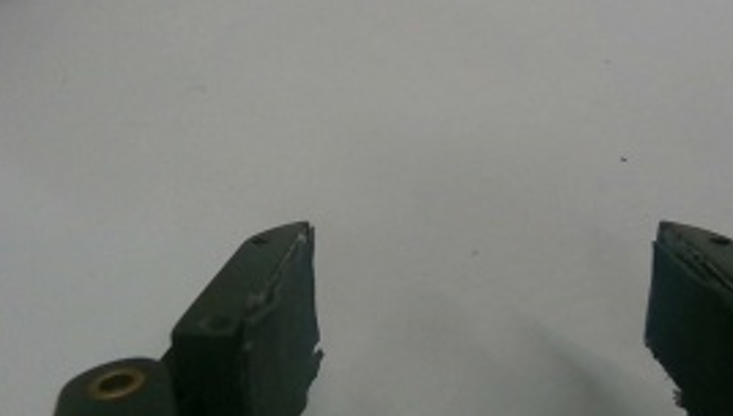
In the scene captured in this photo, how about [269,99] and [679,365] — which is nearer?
[679,365]

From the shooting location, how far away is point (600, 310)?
0.12m

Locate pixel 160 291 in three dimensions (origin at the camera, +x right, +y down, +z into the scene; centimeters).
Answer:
(-4.4, 1.8, 13.3)

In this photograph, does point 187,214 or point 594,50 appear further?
point 594,50

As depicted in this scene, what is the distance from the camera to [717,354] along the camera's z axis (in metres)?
0.07

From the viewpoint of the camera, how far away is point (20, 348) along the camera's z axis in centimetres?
12.7

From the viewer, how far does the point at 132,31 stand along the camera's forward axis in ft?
0.62

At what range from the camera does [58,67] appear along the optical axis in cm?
18.1

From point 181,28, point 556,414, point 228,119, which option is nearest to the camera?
point 556,414

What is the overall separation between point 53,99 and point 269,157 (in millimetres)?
65

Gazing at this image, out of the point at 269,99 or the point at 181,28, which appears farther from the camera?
the point at 181,28

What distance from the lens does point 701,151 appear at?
15.1 cm

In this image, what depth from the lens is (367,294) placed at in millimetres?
130

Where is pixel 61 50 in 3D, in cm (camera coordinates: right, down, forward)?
(-8.9, -4.6, 18.6)

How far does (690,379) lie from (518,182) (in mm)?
75

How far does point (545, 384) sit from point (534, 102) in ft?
0.27

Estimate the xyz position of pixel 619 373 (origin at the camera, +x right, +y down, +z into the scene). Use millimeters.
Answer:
(52, 34, 115)

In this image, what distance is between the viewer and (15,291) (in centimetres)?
13.5

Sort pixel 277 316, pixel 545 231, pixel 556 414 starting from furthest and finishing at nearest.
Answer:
pixel 545 231 → pixel 556 414 → pixel 277 316

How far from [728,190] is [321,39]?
12.3cm

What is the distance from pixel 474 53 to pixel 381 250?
76mm

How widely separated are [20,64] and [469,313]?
0.15 metres

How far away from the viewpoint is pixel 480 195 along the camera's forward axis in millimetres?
145
